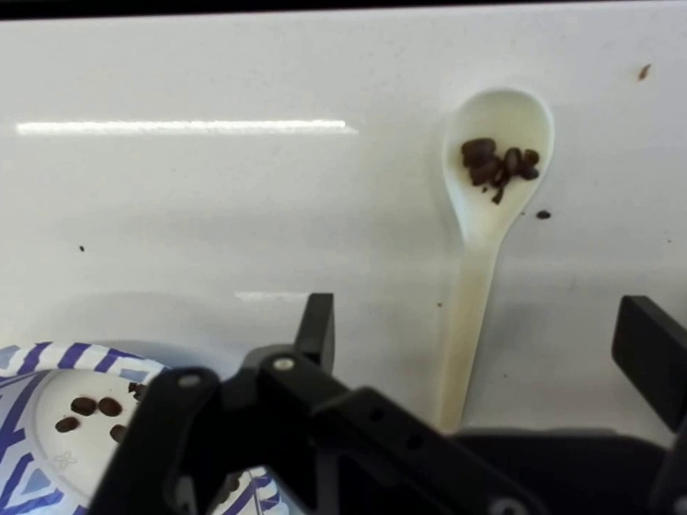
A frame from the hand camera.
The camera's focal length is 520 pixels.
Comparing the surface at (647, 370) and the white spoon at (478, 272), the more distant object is the white spoon at (478, 272).
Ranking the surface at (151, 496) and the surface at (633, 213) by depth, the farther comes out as the surface at (633, 213).
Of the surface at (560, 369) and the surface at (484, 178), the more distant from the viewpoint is the surface at (560, 369).
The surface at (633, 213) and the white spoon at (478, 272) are 0.059 metres apart.
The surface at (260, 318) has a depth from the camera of 0.223 metres.
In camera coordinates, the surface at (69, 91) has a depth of 0.195 metres.
